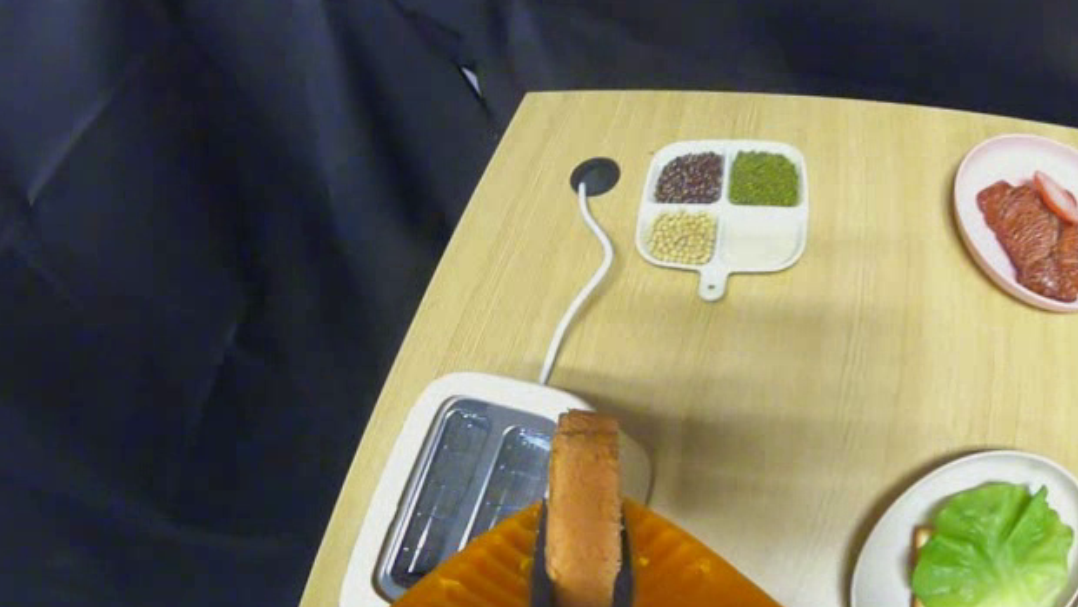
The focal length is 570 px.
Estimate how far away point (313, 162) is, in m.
0.813
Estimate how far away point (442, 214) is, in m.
1.051
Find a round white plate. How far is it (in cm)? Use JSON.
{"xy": [884, 604], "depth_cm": 29.7}
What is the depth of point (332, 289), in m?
0.907
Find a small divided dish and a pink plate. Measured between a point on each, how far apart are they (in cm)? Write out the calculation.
Small divided dish: at (758, 233), depth ~ 48.9 cm
Pink plate: at (1014, 155), depth ~ 44.8 cm
Difference in the image plane ~ 29.8 cm
Depth difference = 48.9 - 44.8 = 4.1 cm
Straight-line distance = sqrt(difference in the image plane**2 + depth difference**2) = sqrt(29.8**2 + 4.1**2) = 30.1 cm
